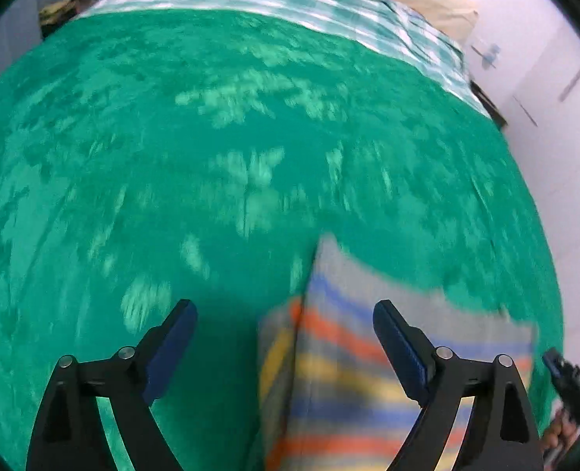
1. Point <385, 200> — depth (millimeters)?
214
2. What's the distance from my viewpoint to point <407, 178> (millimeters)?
240
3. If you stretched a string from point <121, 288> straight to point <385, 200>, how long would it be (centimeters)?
22.9
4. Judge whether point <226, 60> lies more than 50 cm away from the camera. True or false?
false
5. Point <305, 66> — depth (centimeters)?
31.5
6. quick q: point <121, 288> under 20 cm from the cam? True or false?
true
